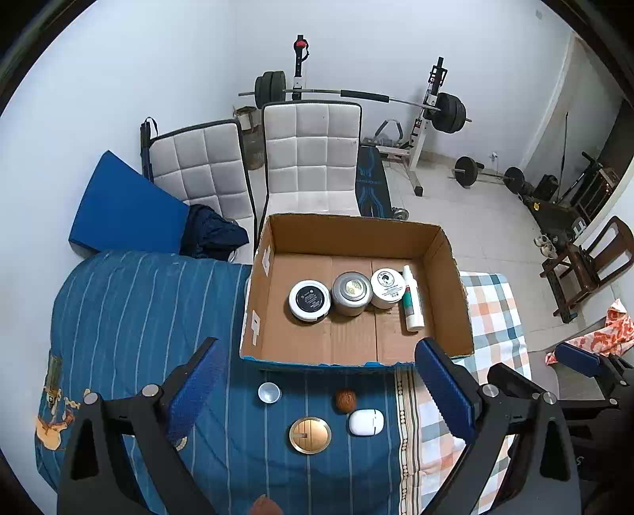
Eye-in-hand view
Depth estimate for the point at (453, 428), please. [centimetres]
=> 6.4 cm
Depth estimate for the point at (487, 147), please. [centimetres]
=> 174.5 cm
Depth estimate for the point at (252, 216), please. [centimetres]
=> 94.8 cm
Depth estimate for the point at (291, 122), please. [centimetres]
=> 79.2 cm
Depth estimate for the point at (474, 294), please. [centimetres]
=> 45.4 cm
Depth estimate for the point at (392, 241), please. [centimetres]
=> 44.9 cm
